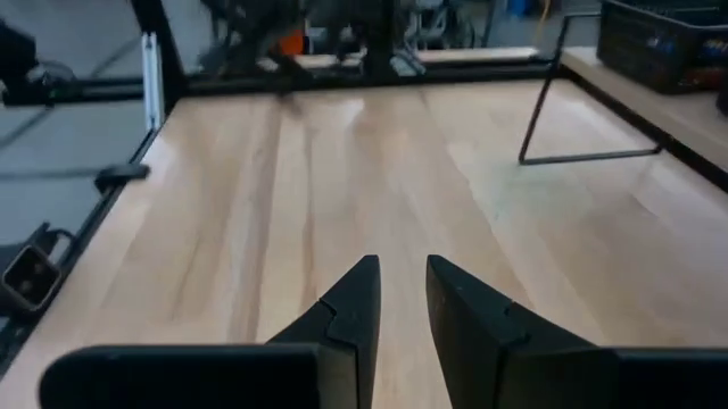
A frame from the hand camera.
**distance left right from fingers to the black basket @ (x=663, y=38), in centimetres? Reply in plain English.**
My estimate is 21.5 centimeters to the right.

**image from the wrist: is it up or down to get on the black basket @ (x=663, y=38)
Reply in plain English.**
Up.

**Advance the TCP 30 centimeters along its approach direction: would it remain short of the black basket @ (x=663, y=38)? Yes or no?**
no

